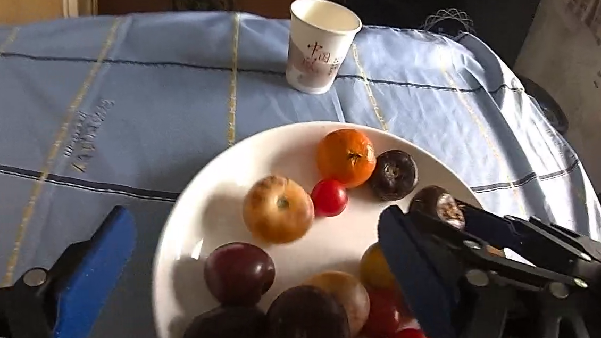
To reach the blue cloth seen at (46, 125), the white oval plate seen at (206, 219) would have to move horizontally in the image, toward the left.
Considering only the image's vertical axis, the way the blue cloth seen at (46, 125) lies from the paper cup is down.
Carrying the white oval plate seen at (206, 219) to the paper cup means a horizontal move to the right in the frame.
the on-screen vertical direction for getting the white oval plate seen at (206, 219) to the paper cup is up
